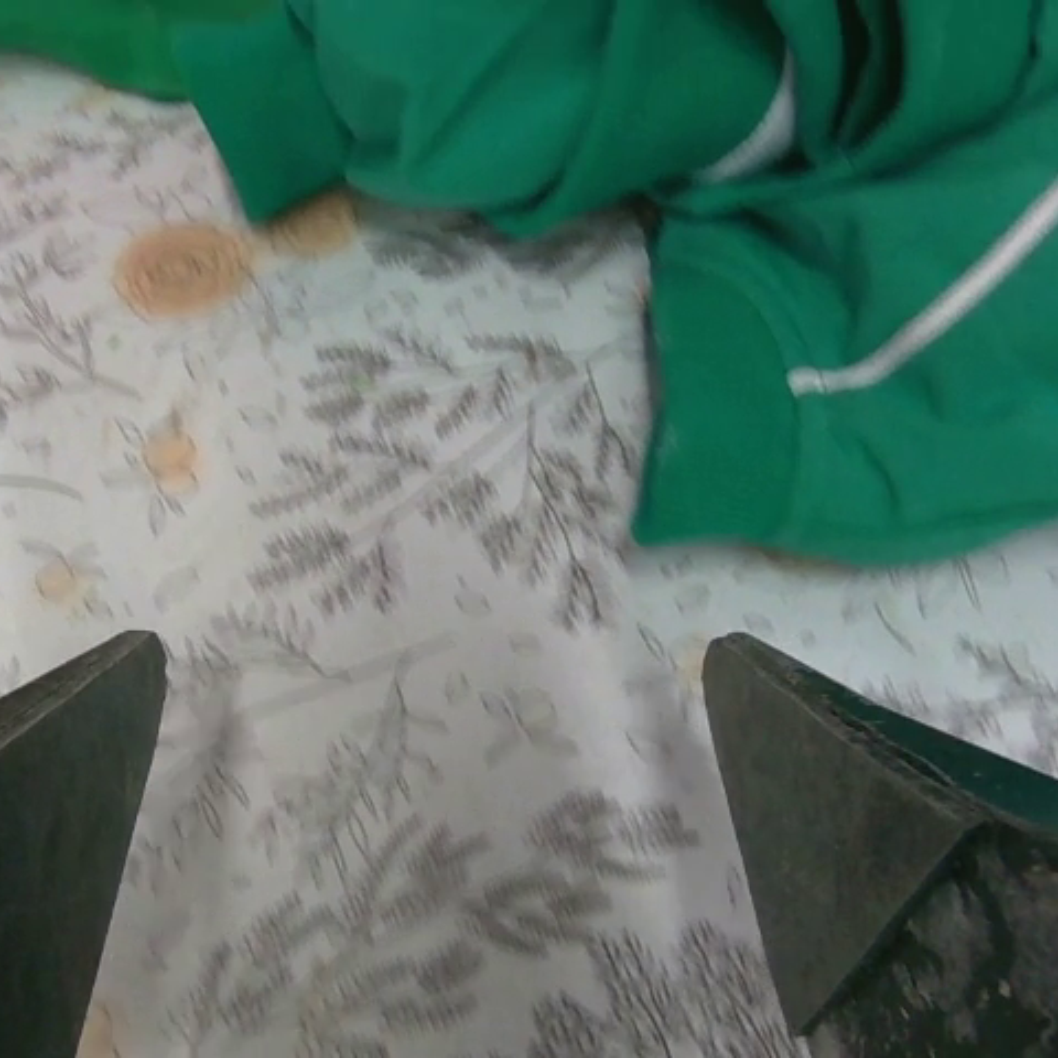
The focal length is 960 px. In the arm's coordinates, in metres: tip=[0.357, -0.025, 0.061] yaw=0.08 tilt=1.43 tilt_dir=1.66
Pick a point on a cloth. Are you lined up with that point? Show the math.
Cloth: at (1008, 247)
Going straight down, the gripper lands at: (445, 772)
Gap right in the image ≈ 0.114 m
Gap up in the image ≈ 0.083 m
Image right, in the arm's axes = (cos(yaw), sin(yaw)) = (cos(0.08), sin(0.08)) = (0.997, 0.080)
Image up, in the arm's axes = (-sin(yaw), cos(yaw)) = (-0.080, 0.997)
Move = gap right × image right + gap up × image up = 0.114 × (0.997, 0.080) + 0.083 × (-0.080, 0.997) = (0.107, 0.092) m
New position = tip + move = (0.357, -0.025) + (0.107, 0.092) = (0.464, 0.067) m
Length of the move = √(0.107² + 0.092²) = 0.141 m
Lined up (within 0.02 m)? 0.141 ≥ 0.02, so no
